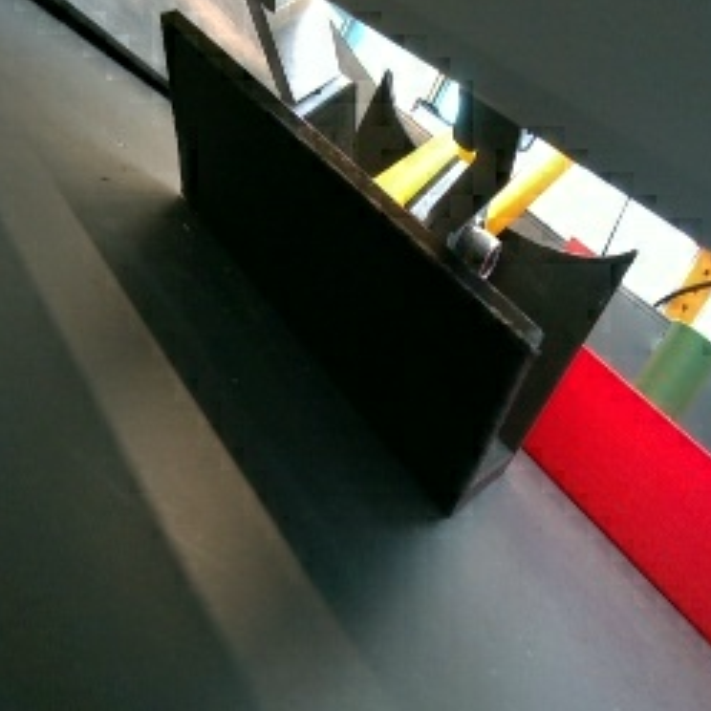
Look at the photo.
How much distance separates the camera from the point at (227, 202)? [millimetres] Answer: 128
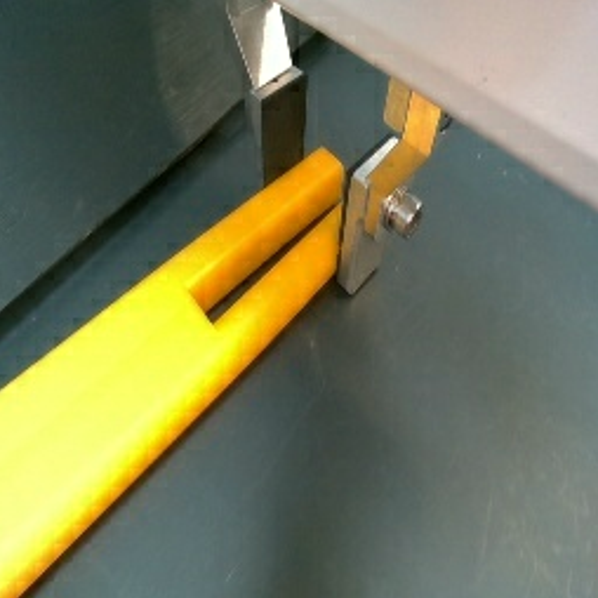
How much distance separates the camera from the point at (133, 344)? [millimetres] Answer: 112
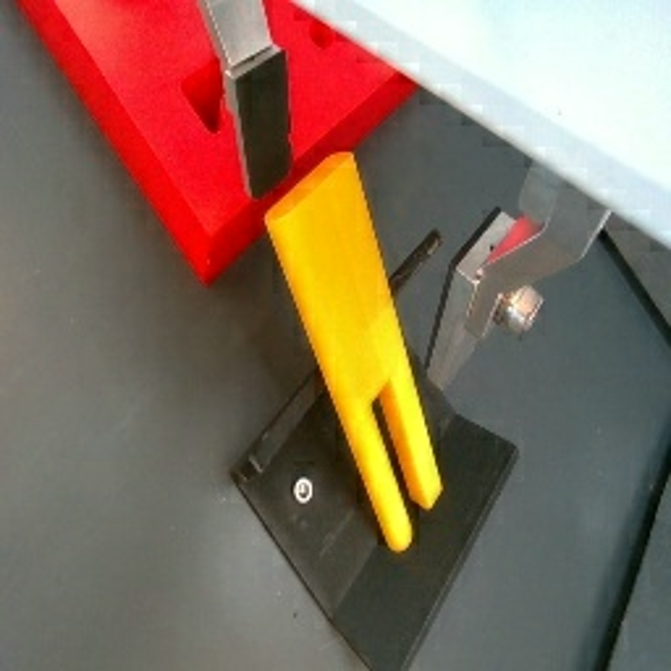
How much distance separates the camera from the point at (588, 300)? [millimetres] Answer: 331
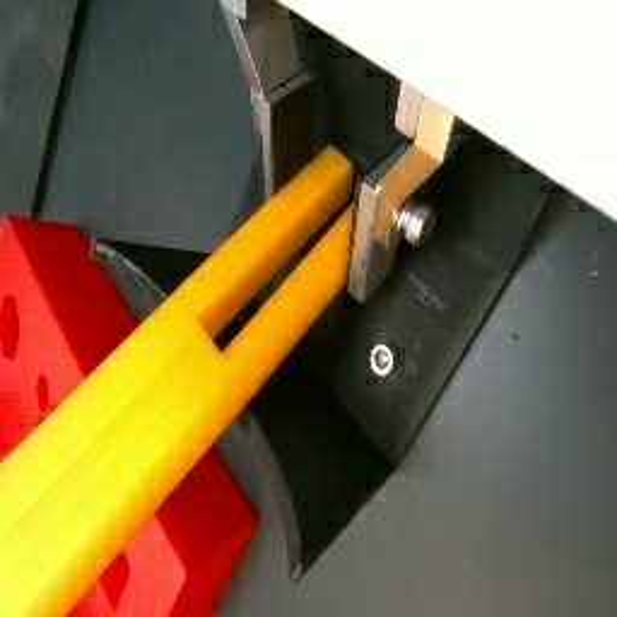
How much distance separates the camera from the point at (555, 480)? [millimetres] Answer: 128
